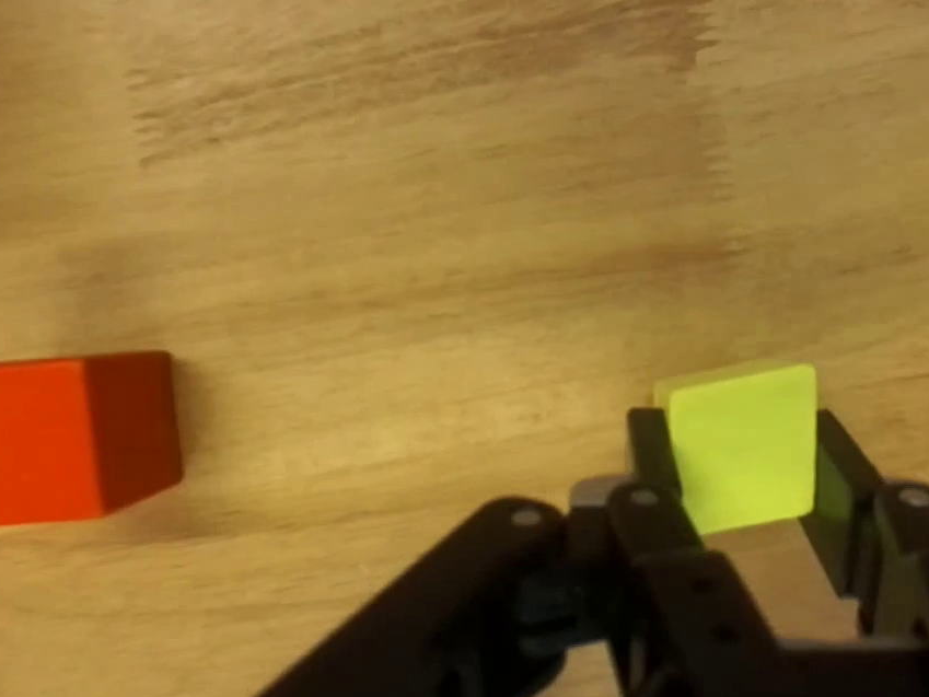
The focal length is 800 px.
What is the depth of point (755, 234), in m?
0.188
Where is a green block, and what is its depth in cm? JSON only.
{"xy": [739, 407], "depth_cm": 15.6}
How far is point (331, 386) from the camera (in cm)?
19.1
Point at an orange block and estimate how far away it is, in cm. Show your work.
Pixel: (62, 420)
Opposite edges: (60, 359), (72, 519)
Span in pixels = √((72 − 60)² + (519 − 359)²) = 160 px
True span ≈ 3.2 cm
Distance from the camera = focal length × true span ÷ span in pixels = 800 × 3.2 ÷ 160 = 16.0 cm
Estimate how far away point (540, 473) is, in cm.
19.3
